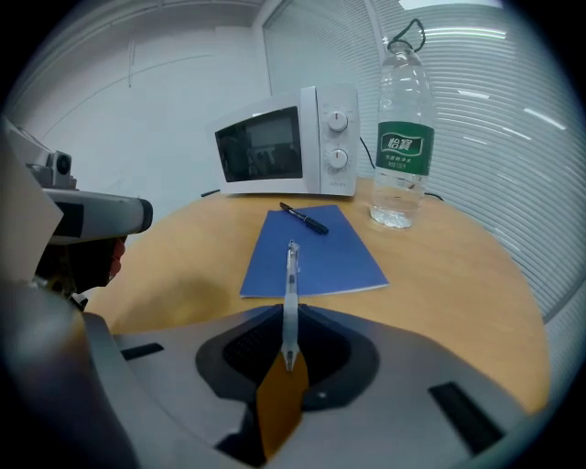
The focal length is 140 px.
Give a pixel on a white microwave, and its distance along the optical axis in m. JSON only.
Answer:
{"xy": [287, 152], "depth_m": 0.296}

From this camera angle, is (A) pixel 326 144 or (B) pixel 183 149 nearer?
(A) pixel 326 144

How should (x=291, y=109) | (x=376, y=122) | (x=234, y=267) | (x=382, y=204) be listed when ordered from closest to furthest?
(x=234, y=267) → (x=382, y=204) → (x=291, y=109) → (x=376, y=122)

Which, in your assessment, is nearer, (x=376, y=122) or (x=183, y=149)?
(x=376, y=122)

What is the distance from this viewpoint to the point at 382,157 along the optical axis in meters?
0.173

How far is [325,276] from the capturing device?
140 millimetres

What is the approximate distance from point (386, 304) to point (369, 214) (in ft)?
0.625

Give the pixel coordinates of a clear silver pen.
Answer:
(289, 294)

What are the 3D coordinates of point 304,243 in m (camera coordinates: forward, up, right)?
(0.191, -0.008, 0.017)

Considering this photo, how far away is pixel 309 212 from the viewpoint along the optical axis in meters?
0.275

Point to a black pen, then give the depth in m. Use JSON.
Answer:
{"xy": [305, 217], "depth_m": 0.233}

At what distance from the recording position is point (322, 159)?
274mm

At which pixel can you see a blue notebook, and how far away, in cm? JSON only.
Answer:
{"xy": [316, 253], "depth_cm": 17.1}

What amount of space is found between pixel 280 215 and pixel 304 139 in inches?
6.93

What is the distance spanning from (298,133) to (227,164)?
0.789 feet

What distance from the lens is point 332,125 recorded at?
0.709 ft

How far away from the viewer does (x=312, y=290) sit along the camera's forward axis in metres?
0.127

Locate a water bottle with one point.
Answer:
[404, 136]

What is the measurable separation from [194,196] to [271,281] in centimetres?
160.5

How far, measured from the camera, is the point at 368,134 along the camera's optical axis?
21.83 inches

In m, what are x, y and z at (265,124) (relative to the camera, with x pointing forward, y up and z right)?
(0.272, 0.269, -0.063)

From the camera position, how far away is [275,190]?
36.4 centimetres
